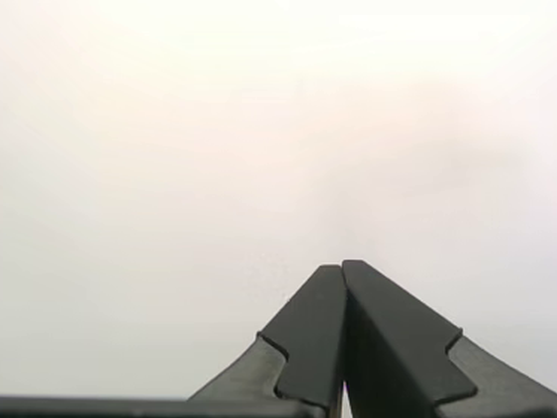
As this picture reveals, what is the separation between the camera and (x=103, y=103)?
3.139ft

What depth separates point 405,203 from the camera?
1.005m

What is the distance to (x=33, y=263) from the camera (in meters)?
1.007

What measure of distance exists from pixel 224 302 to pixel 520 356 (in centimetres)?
54.7

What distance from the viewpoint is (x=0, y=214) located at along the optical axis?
3.249ft

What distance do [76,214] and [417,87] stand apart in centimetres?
60.8

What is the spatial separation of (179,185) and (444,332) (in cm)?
93.1

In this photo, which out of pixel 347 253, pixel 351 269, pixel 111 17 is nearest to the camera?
pixel 351 269

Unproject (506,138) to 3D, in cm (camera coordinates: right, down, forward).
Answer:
(38.8, -12.1, 98.6)

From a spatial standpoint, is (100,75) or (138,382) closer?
(100,75)

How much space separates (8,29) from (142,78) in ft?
0.750

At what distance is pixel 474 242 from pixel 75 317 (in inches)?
27.74

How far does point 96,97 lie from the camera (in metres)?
0.955

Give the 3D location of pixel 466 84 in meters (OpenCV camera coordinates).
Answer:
(0.314, -0.208, 0.965)

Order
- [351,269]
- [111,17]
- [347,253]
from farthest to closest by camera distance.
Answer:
[347,253], [111,17], [351,269]

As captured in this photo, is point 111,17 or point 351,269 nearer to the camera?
point 351,269

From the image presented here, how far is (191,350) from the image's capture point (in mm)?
1048

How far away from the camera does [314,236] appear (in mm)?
1012

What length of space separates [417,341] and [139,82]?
93.8 centimetres

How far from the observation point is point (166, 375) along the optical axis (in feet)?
3.466

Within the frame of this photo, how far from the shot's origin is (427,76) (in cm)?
96.1

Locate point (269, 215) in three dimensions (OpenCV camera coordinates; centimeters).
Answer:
(-1.5, 1.1, 100.2)

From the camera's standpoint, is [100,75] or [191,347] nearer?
[100,75]
